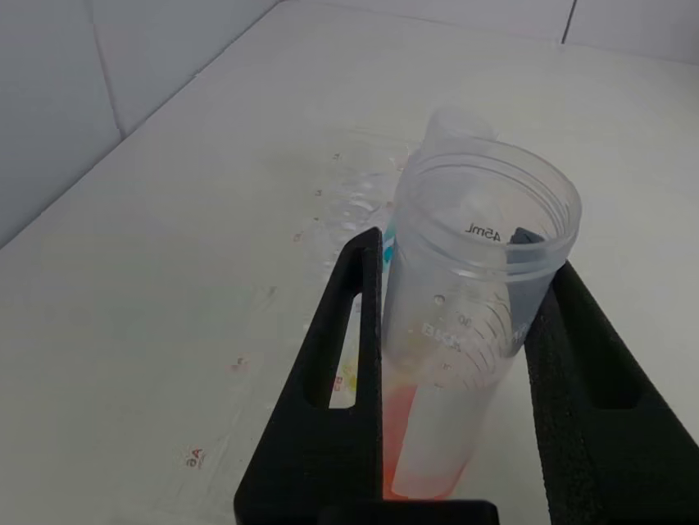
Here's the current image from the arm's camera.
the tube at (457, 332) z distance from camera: 0.105 m
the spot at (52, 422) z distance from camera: 0.261 m
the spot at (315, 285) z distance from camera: 0.332 m
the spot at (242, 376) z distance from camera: 0.282 m
